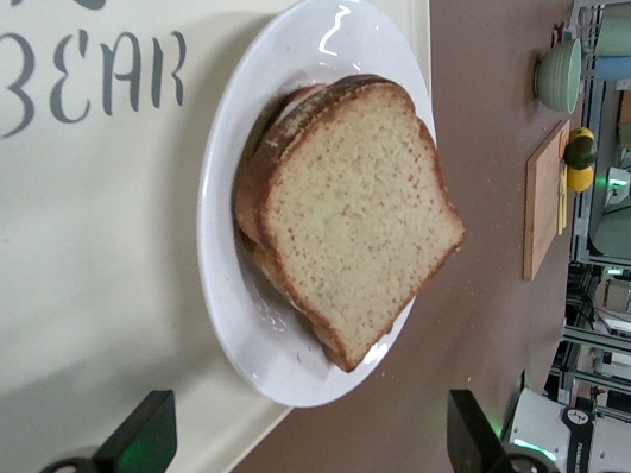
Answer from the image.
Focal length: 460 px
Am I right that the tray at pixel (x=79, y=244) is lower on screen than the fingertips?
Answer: No.
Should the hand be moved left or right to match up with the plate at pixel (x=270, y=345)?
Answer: Easy: left.
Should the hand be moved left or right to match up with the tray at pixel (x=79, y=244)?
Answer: Easy: left.
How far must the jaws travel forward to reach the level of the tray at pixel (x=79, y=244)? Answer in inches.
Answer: About 0.3 inches along the axis.
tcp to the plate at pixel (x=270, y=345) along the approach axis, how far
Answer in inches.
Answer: 2.5 inches forward.
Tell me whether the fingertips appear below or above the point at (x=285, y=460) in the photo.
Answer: In the photo, the fingertips are above the point at (x=285, y=460).
